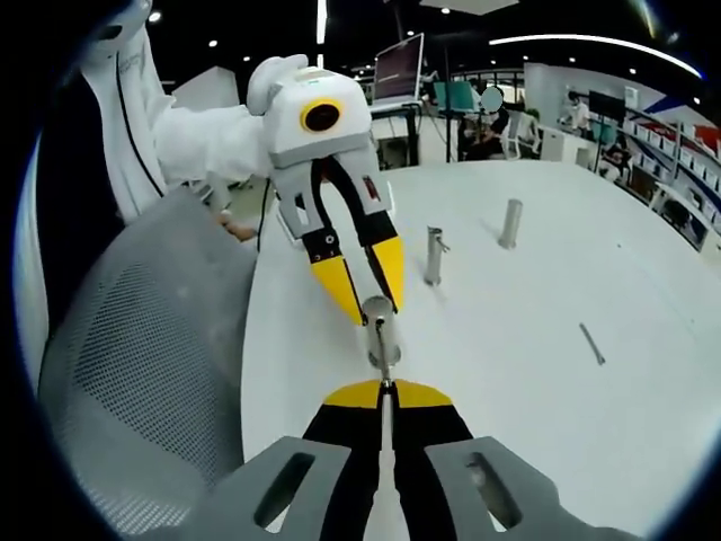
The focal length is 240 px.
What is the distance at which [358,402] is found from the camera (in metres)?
0.083

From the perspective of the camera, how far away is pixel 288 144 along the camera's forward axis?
13.5 centimetres

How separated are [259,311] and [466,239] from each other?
0.908 ft

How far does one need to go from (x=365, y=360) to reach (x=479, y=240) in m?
0.220

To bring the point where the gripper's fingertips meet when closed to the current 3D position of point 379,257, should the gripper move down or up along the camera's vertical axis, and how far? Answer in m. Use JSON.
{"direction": "up", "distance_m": 0.073}

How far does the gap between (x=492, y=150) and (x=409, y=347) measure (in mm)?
2432

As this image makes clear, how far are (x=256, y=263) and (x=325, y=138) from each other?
249 mm

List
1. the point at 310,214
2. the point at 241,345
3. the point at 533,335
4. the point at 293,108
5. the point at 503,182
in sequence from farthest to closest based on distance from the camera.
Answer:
the point at 503,182, the point at 241,345, the point at 533,335, the point at 310,214, the point at 293,108

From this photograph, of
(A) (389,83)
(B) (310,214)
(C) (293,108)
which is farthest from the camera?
(A) (389,83)

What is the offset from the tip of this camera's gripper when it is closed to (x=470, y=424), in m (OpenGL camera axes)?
(0.064, -0.044, -0.010)

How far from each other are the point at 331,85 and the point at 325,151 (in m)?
0.054

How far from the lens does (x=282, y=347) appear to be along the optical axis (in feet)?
0.675

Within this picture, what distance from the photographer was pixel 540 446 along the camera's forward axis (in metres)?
0.106

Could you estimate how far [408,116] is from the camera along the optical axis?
742 mm

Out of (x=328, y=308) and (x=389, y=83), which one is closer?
(x=328, y=308)

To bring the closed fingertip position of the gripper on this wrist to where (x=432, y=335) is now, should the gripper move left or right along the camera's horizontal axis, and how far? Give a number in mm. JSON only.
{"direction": "right", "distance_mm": 46}

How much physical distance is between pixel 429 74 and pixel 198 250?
221.8cm

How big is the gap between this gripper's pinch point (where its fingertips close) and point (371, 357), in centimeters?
6.1

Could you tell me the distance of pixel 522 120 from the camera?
201.4 cm

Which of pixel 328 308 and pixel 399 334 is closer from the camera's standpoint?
pixel 399 334

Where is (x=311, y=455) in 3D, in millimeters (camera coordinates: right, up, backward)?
(-17, -49, -49)

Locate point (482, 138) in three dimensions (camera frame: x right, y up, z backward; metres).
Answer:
(1.035, 1.314, -1.847)

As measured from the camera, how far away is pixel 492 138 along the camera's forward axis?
182.8cm

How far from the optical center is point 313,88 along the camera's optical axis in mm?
105

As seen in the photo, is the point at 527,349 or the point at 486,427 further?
the point at 527,349

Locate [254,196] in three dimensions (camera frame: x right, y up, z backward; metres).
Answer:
(-1.678, 1.090, -2.891)

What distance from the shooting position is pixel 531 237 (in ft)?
0.969
